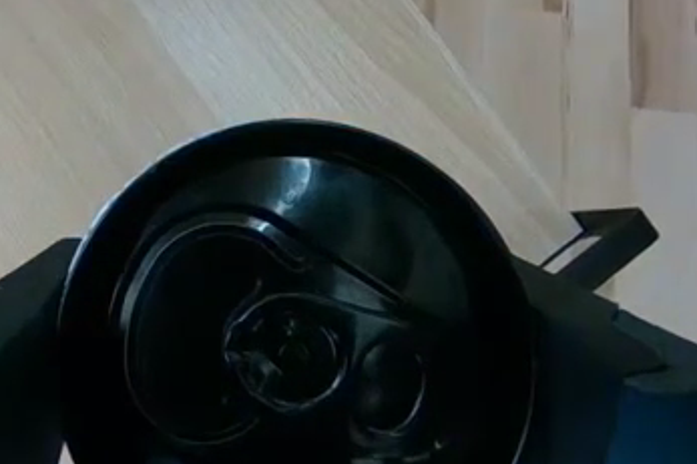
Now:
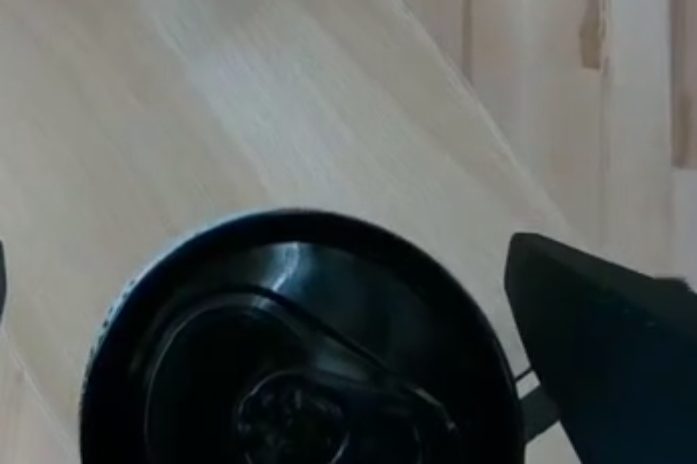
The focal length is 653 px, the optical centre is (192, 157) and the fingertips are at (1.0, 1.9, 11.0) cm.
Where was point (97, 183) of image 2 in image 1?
[50, 128]
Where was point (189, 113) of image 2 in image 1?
[143, 53]
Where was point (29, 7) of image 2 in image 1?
out of view
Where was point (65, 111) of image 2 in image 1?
[14, 53]
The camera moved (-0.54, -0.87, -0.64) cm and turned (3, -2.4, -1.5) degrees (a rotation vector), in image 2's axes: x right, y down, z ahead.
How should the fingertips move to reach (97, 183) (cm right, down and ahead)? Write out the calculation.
In image 1: (50, 128)
Lens distortion: small
Corrected for the turn = (50, 128) rotated by (-3, 2.4, 1.5) degrees = (79, 159)
Shift in y = 159 - 183 = -24 px
Pixels from centre = 159 - 157 = 2 px
Depth = (focal length * move down - pixels from centre * move ahead) / shift = (653 * (-0.87) - 2 * (-0.64)) / (-24) = (-568.11 - (-1.28)) / (-24) = -566.83 / (-24) = 23.6 cm
Right of the camera = (x - centre x) * depth / focal length = (97 - 192) * 23.6 / 653 = -3.4 cm
Down from the camera = (y - centre y) * depth / focal length = (183 - 157) * 23.6 / 653 = 0.9 cm
Offset = (right, down, depth) - fingertips = (-3.4, 0.9, 23.6) - (1.0, 1.9, 11.0) = (-4.4, -1.0, 12.6) cm
If I closed now, would that point be between the fingertips? no
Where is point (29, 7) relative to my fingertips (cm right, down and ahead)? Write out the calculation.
In image 1: out of view, so can't triangulate
Depth by eye ≈ 25.4 cm
Right of the camera = (x - centre x) * depth / focal length = (29 - 192) * 25.4 / 653 = -6.3 cm
Down from the camera = (y - centre y) * depth / focal length = (7 - 157) * 25.4 / 653 = -5.8 cm
Offset = (right, down, depth) - fingertips = (-6.3, -5.8, 25.4) - (1.0, 1.9, 11.0) = (-7.3, -7.7, 14.4) cm
If I closed now, would that point be between the fingertips? no
